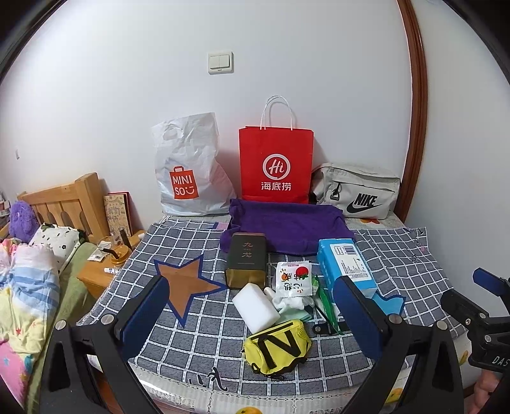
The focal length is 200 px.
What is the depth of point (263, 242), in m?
0.42
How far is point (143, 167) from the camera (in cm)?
72.5
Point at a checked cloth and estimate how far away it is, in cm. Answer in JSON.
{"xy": [198, 337], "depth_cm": 28.7}
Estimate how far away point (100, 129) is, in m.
0.62
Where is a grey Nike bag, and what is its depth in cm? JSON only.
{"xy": [356, 190], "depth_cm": 58.4}
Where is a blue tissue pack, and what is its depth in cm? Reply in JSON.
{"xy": [345, 264], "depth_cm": 36.1}
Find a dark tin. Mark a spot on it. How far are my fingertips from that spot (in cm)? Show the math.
Where the fingertips would meet: at (251, 272), depth: about 13.1 cm
Dark tin: at (246, 260), depth: about 37.5 cm
Ahead = object depth - fingertip depth = 37.5 - 13.1 = 24.4 cm
Right of the fingertips: about -1.1 cm
Down from the fingertips: about 4.0 cm
Total distance = sqrt(ahead^2 + right^2 + down^2) = sqrt(24.4^2 + (-1.1)^2 + 4.0^2) = 24.8 cm
